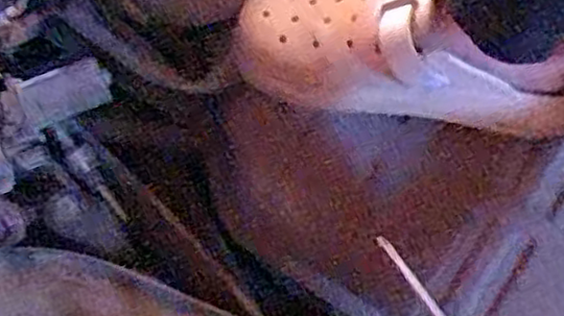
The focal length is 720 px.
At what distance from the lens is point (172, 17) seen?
600mm

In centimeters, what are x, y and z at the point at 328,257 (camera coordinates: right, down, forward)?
(3.7, 7.9, 57.8)

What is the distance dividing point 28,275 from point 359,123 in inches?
11.45

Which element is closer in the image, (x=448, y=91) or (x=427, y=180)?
(x=448, y=91)

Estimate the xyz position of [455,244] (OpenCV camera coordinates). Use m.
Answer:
(0.123, 0.061, 0.514)

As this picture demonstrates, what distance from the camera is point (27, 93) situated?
1.831 feet

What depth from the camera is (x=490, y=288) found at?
0.50 meters

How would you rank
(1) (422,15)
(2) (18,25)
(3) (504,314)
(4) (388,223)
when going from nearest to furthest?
(1) (422,15) → (3) (504,314) → (4) (388,223) → (2) (18,25)

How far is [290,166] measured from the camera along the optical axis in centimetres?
57.7

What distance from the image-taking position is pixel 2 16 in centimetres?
61.5

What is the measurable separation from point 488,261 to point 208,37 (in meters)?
0.28

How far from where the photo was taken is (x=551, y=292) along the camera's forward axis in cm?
49.5

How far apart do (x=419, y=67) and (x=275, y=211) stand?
189 millimetres

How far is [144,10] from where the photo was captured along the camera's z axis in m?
0.61

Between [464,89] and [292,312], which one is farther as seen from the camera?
[292,312]

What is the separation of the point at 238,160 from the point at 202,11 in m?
0.13

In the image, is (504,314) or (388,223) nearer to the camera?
(504,314)

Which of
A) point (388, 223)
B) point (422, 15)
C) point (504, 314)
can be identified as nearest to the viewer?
point (422, 15)

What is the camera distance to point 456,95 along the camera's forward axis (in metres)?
0.48

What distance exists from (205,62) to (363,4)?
0.15m

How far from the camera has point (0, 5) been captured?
2.039ft

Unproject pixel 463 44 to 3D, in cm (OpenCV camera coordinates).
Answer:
(11.4, -7.2, 45.7)

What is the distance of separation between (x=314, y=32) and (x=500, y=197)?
0.17 metres
